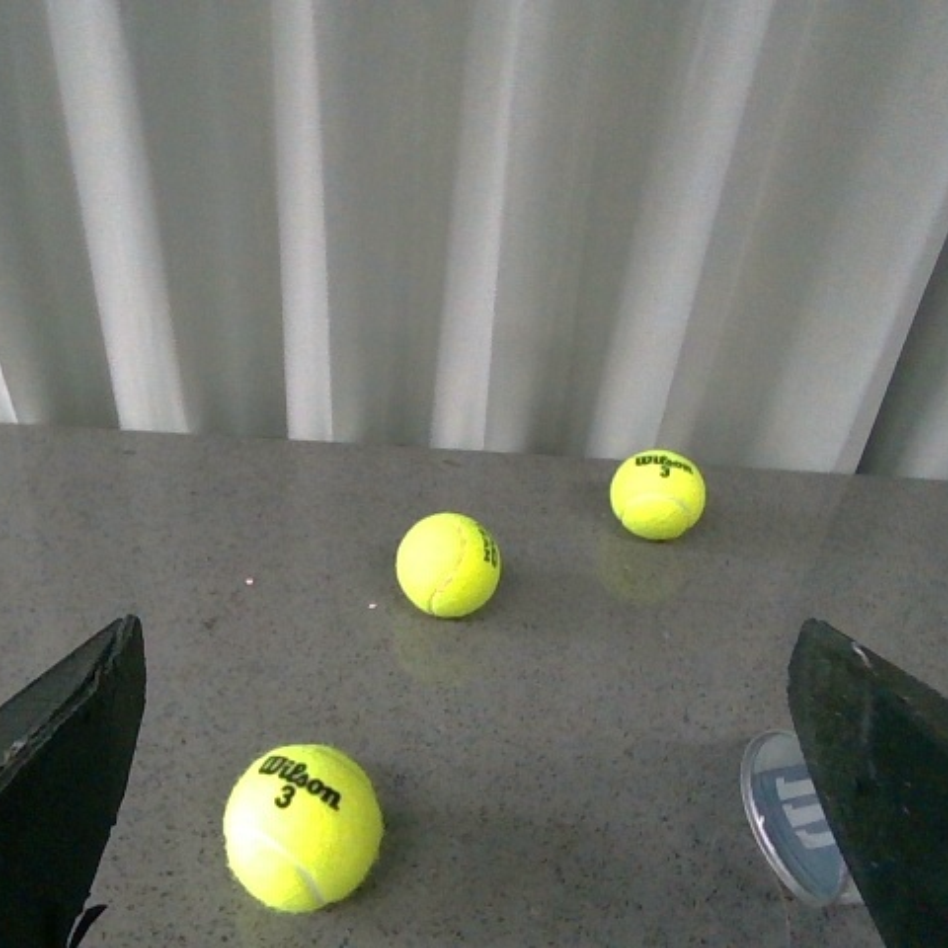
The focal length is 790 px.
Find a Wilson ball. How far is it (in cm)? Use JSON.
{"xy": [305, 826], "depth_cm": 31.9}
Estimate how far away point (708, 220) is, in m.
0.597
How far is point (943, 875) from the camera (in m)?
0.076
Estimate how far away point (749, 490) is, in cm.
68.9
